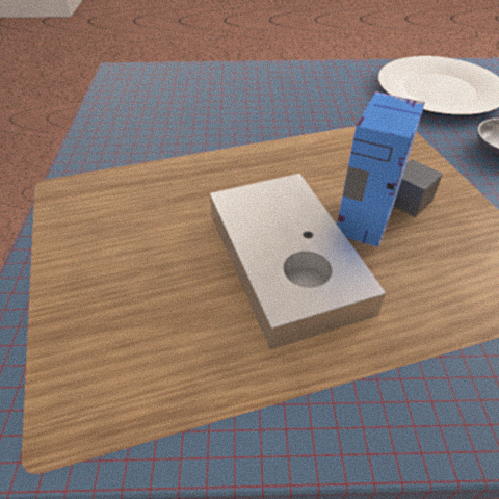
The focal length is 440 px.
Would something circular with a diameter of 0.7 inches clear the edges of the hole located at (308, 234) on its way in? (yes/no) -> No.
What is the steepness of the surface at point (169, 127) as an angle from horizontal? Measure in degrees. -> 0 degrees.
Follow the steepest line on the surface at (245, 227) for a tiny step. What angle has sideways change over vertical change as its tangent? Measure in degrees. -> 90 degrees.
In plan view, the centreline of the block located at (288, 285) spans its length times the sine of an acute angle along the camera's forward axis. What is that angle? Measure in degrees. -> 70 degrees.
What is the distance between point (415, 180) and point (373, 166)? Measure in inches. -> 4.1 inches.
